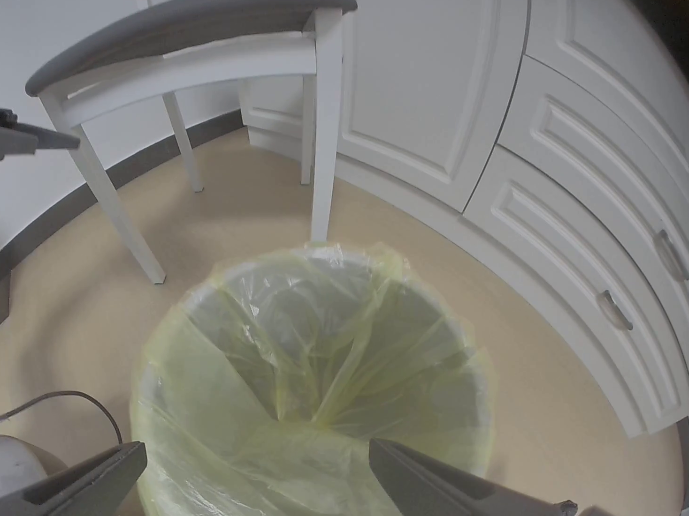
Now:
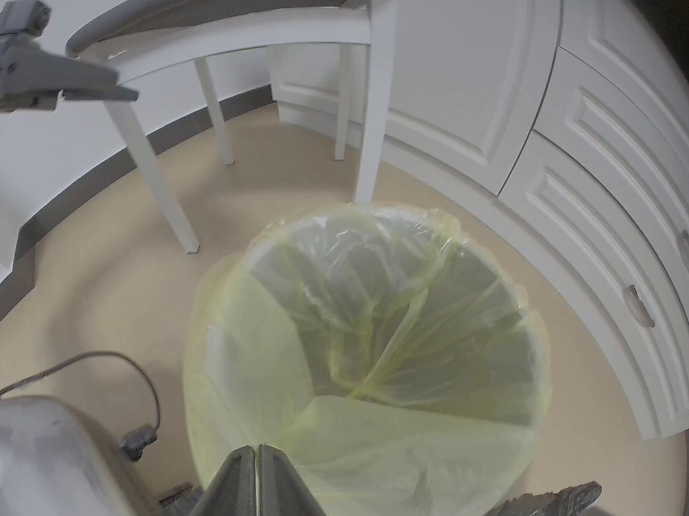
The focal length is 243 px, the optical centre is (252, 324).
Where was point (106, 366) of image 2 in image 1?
[73, 402]
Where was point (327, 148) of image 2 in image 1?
[294, 172]
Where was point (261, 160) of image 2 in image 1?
[229, 186]
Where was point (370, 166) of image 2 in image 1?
[323, 196]
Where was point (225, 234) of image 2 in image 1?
[191, 264]
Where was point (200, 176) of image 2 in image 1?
[169, 204]
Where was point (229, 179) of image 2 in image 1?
[197, 206]
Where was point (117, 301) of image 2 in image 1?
[86, 332]
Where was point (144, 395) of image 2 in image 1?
[112, 428]
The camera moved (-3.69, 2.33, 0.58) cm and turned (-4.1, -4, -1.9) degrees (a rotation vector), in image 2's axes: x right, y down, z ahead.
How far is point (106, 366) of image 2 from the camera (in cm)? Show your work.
Match in image 1: (73, 402)
Lens distortion: too large to triangulate
Depth by eye ≈ 43.6 cm
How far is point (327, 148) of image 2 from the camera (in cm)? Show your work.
Match in image 1: (294, 172)
Lens distortion: too large to triangulate
Depth by eye ≈ 63.2 cm
